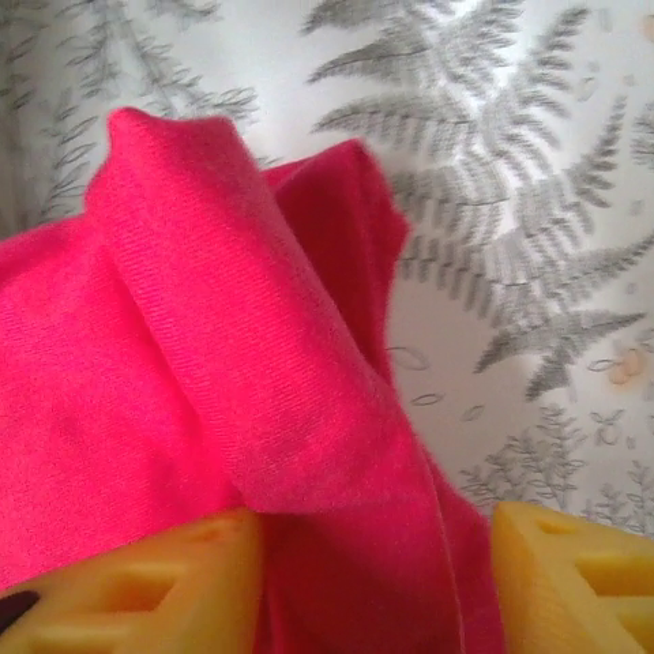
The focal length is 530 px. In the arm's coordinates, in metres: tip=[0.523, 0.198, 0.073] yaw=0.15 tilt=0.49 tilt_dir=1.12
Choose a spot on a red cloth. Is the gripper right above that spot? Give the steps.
Red cloth: pixel (166, 326)
Spot straight below the gripper: (373, 522)
Gap right in the image ≈ -0.034 m
Gap up in the image ≈ 0.036 m
Image right, in the arm's axes = (cos(yaw), sin(yaw)) = (cos(0.15), sin(0.15)) = (0.989, 0.149)
Image up, in the arm's axes = (-sin(yaw), cos(yaw)) = (-0.149, 0.989)
Move = gap right × image right + gap up × image up = -0.034 × (0.989, 0.149) + 0.036 × (-0.149, 0.989) = (-0.039, 0.031) m
Goal = tip + move = (0.523, 0.198) + (-0.039, 0.031) = (0.484, 0.229) m
Length of the move = √((-0.039)² + 0.031²) = 0.050 m
Lined up (within 0.02 m)? 0.050 ≥ 0.02, so no
